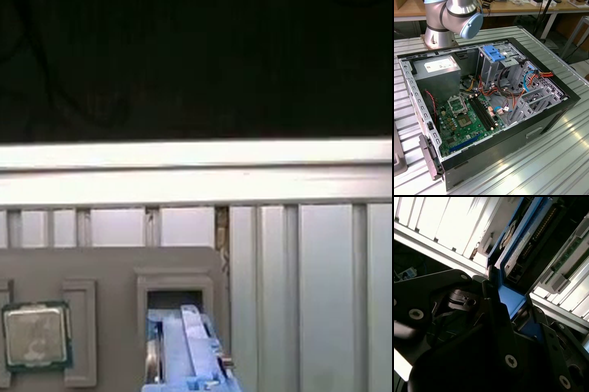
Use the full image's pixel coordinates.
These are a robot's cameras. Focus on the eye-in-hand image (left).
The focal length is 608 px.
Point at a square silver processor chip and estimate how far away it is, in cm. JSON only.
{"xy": [35, 336], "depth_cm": 33.0}
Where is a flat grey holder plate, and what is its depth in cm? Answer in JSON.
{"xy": [103, 272], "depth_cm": 34.3}
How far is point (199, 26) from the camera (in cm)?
118.0
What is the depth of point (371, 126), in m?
1.189
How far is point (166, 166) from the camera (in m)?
0.350
